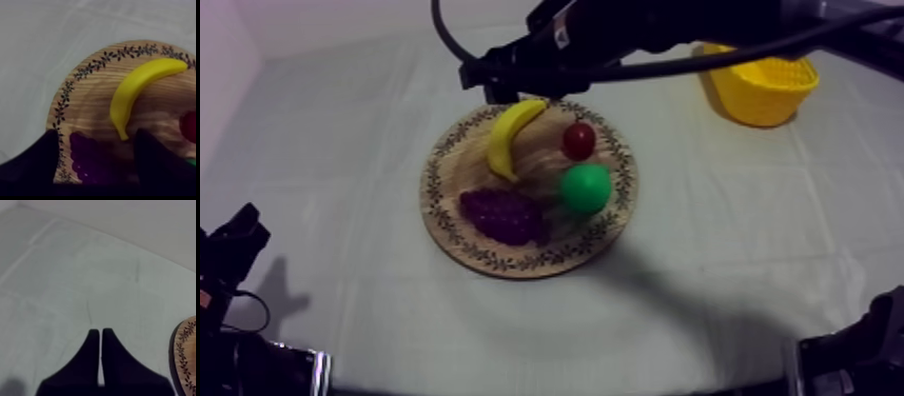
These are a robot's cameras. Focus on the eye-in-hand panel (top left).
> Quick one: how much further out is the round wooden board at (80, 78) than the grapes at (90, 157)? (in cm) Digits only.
7.0
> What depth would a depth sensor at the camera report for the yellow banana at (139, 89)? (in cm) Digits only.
29.5
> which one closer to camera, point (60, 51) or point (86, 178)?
point (86, 178)
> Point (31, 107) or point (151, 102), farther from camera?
point (31, 107)
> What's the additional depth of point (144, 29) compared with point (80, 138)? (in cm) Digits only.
4.8
